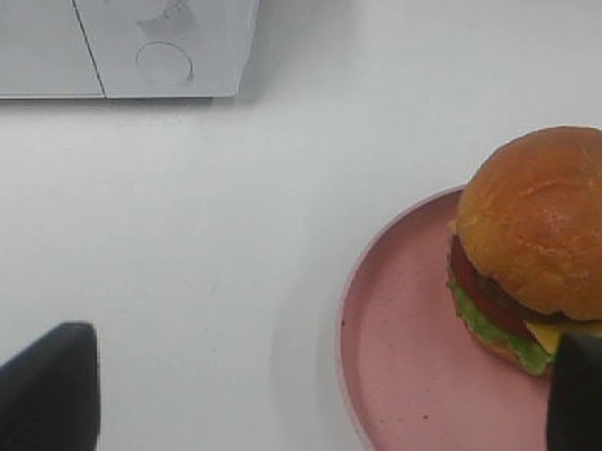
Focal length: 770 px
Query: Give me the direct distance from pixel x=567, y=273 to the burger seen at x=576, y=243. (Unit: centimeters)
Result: 1.3 cm
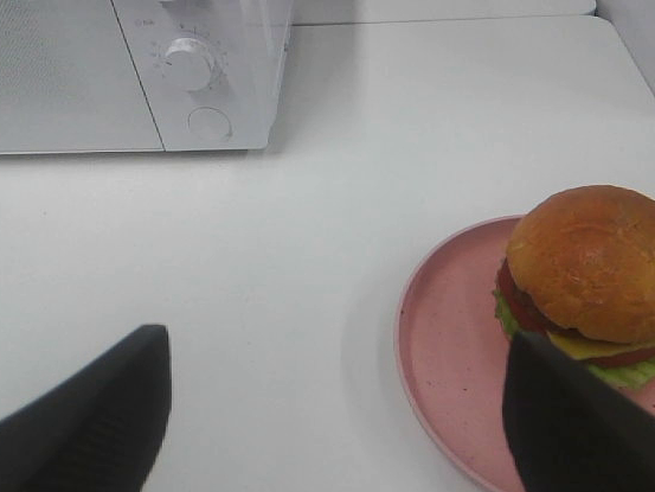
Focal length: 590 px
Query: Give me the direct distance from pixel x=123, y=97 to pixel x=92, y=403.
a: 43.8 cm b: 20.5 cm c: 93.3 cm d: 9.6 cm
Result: a
